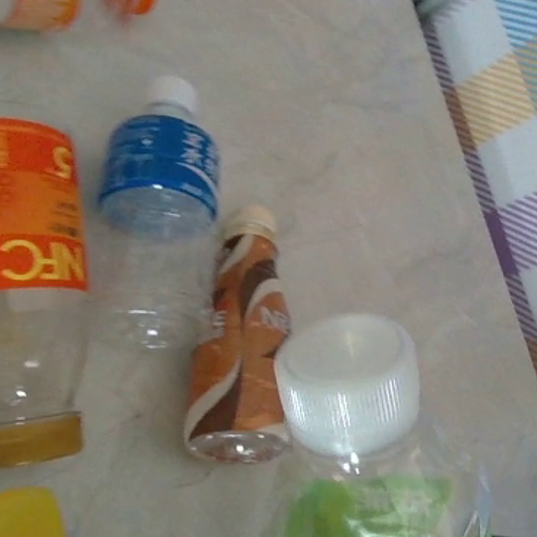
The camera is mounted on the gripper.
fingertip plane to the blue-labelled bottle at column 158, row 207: 0.230 m
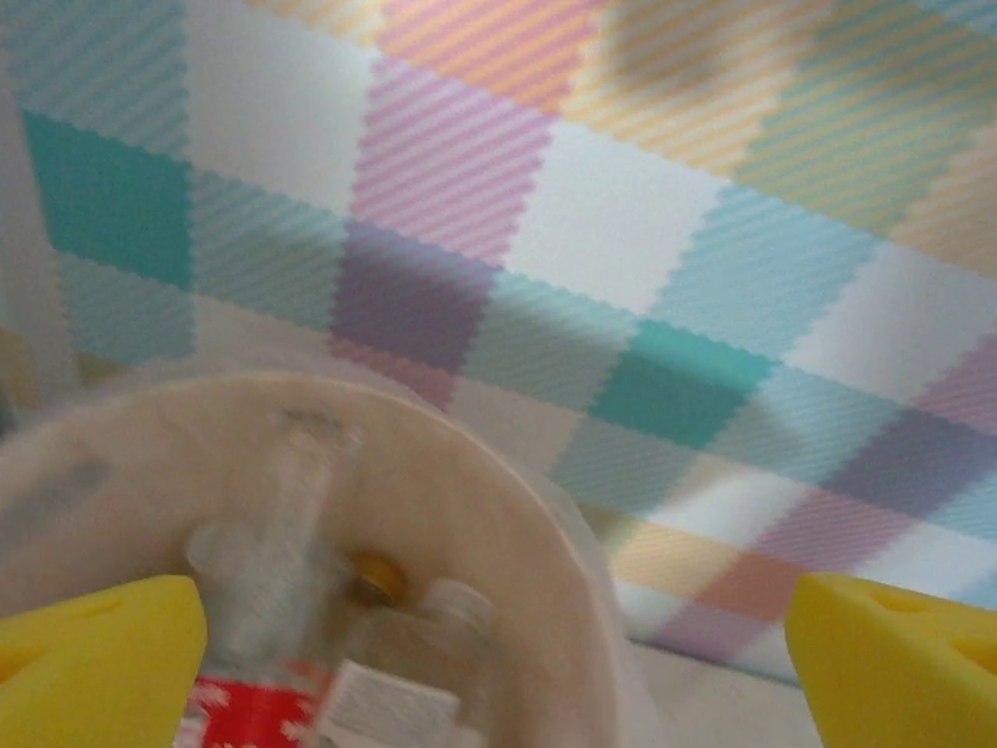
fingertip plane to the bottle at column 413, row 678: 0.126 m
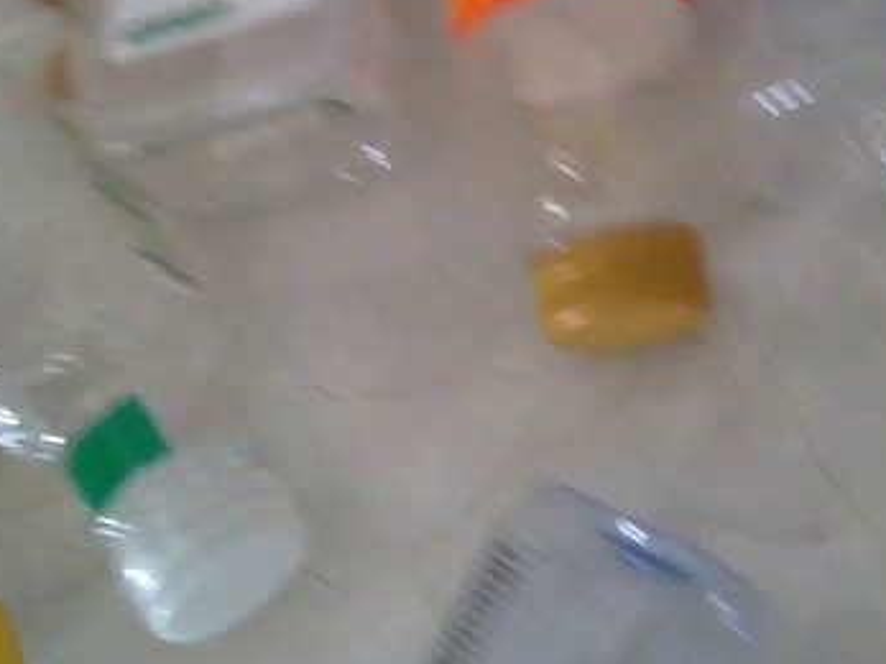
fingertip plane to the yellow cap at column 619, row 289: 0.135 m
